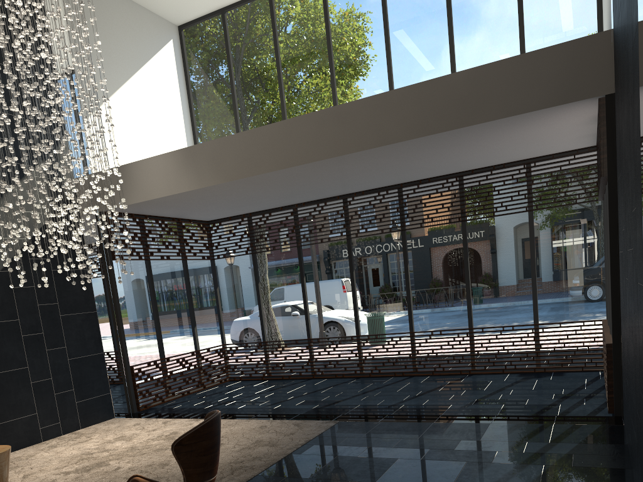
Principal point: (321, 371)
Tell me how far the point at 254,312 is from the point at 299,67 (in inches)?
151

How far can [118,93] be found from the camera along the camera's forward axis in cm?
770

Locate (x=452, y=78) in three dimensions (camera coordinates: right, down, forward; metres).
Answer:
(1.23, -2.75, 5.07)

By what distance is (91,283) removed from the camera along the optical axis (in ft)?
23.6

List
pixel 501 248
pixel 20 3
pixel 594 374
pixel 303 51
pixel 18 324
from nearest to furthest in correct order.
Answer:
pixel 20 3 → pixel 18 324 → pixel 594 374 → pixel 501 248 → pixel 303 51

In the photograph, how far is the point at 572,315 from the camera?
710cm

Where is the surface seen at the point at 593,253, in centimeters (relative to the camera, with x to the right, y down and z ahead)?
(345, -149, 687)

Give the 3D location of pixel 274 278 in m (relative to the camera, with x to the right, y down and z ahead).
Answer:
(-0.78, -1.53, 8.97)

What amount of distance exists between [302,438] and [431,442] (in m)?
1.30

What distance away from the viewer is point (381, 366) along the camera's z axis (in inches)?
331

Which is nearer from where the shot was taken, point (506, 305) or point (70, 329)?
point (70, 329)

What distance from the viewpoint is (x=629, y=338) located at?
356cm

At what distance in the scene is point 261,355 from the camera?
9.27m

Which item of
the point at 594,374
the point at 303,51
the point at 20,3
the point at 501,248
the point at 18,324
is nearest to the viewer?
the point at 20,3

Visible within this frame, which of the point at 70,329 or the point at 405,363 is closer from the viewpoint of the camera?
the point at 70,329

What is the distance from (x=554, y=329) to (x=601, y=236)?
1277 mm

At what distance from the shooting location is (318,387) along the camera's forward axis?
26.6 ft

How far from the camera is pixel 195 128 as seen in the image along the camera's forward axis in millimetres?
9100

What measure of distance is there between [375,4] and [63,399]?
6754mm

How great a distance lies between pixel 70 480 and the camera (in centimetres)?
484

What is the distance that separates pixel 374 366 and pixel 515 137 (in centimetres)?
379

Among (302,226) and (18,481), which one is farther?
(302,226)

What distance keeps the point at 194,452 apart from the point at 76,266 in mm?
5498
